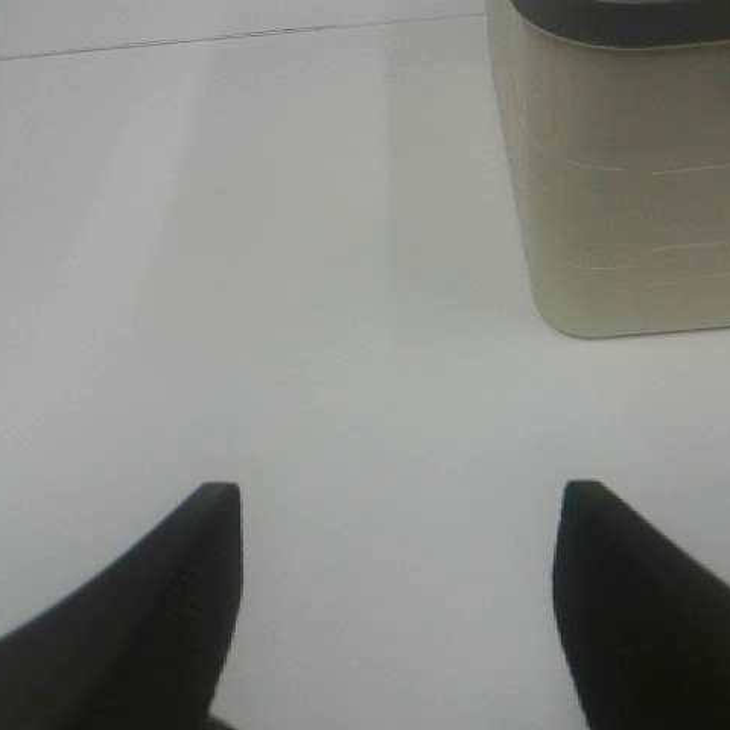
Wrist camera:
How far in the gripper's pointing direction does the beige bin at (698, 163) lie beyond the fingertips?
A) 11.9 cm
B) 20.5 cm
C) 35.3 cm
B
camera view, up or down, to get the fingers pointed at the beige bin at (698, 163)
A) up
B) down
A
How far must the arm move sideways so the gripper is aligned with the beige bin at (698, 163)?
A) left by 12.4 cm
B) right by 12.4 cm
B
